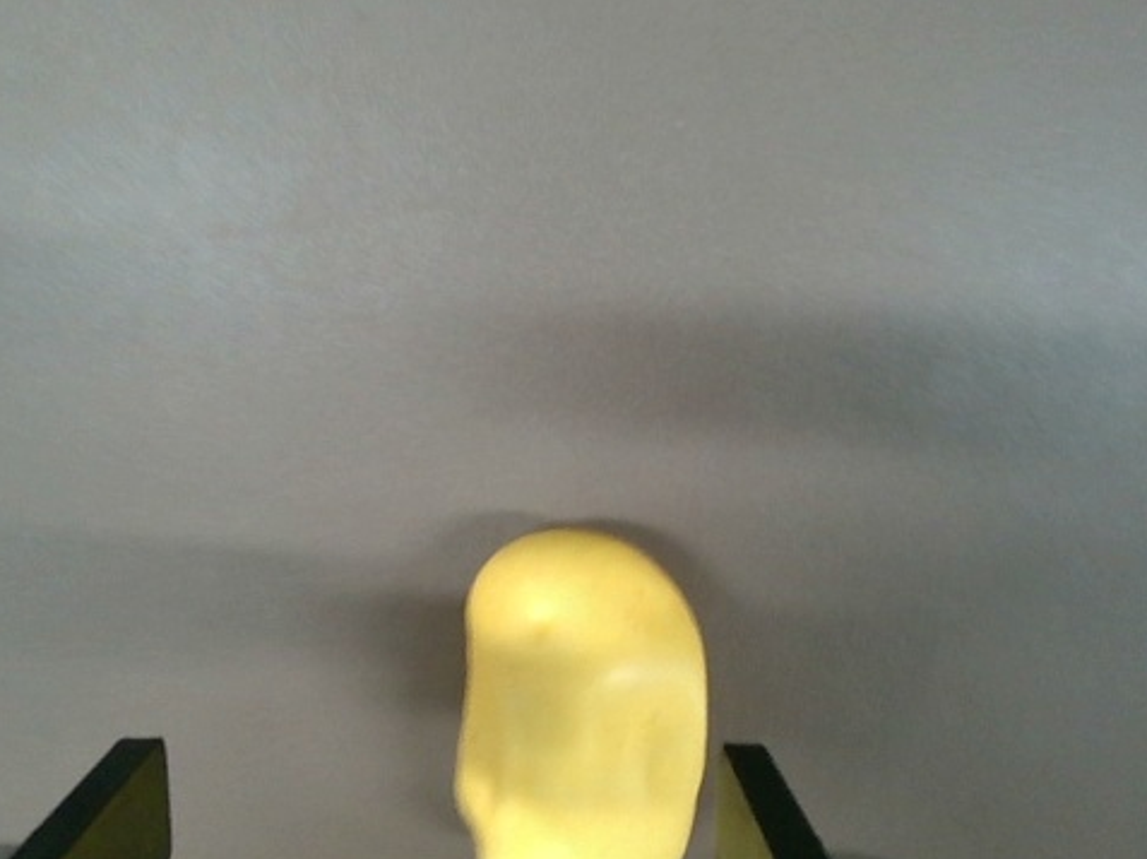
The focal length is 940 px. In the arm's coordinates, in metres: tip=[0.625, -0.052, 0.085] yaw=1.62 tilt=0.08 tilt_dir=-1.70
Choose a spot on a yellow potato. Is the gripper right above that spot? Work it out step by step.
Yellow potato: at (583, 735)
Going straight down, the gripper lands at: (467, 729)
Gap right in the picture ≈ 0.024 m
Gap up in the picture ≈ 0.003 m
Picture right, in the arm's axes = (cos(yaw), sin(yaw)) = (cos(1.62), sin(1.62)) = (-0.049, 0.999)
Picture up, in the arm's axes = (-sin(yaw), cos(yaw)) = (-0.999, -0.049)
Move = gap right · picture right + gap up · picture up = 0.024 · (-0.049, 0.999) + 0.003 · (-0.999, -0.049) = (-0.004, 0.024) m
Target = tip + move = (0.625, -0.052) + (-0.004, 0.024) = (0.621, -0.028) m
Distance to move = √((-0.004)² + 0.024²) = 0.024 m
Lined up (within 0.02 m)? 0.024 ≥ 0.02, so no
